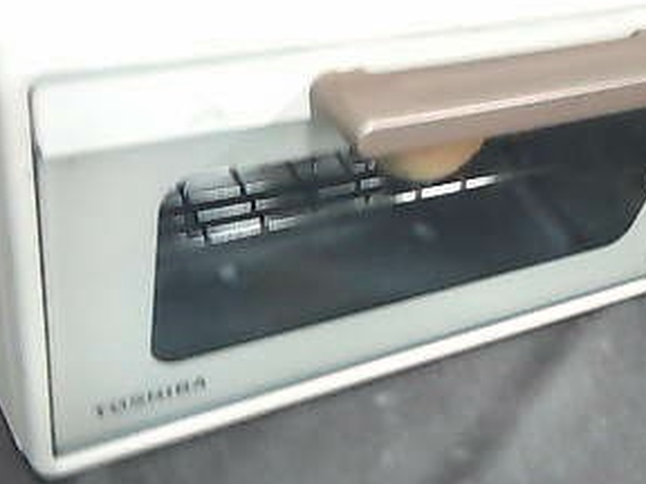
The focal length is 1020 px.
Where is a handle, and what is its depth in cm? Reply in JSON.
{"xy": [472, 99], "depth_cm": 29.0}
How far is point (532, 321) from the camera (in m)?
0.486
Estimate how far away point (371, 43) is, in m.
0.284
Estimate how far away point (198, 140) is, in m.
0.281
